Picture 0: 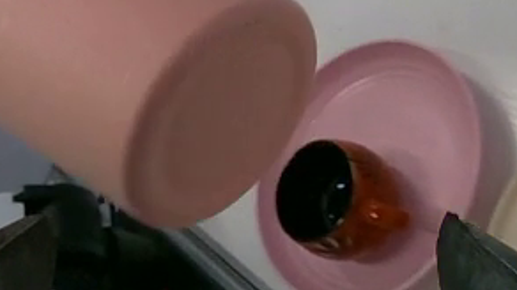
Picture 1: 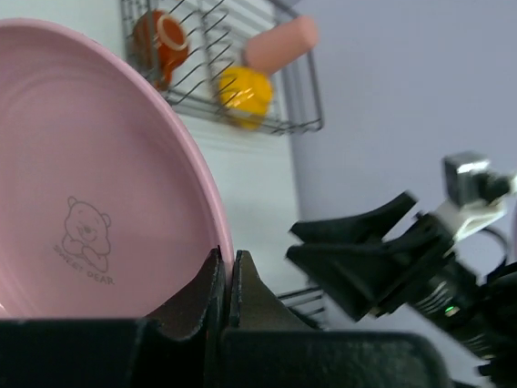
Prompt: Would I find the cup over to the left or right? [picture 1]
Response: left

